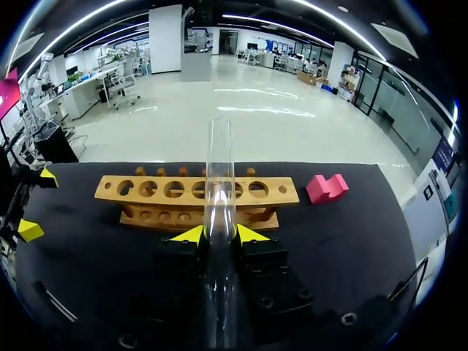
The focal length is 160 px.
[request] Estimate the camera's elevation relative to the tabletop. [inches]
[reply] 8 inches
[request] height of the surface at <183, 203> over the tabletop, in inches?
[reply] 3 inches
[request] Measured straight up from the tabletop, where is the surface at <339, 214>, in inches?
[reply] 0 inches
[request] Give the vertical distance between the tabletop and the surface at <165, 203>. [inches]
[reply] 3 inches
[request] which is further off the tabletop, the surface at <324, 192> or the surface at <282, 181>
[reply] the surface at <282, 181>
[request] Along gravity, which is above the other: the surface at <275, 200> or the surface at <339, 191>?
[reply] the surface at <275, 200>
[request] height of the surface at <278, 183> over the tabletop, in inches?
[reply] 3 inches
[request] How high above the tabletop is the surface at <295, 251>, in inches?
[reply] 0 inches
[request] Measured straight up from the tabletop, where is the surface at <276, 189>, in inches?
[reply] 3 inches
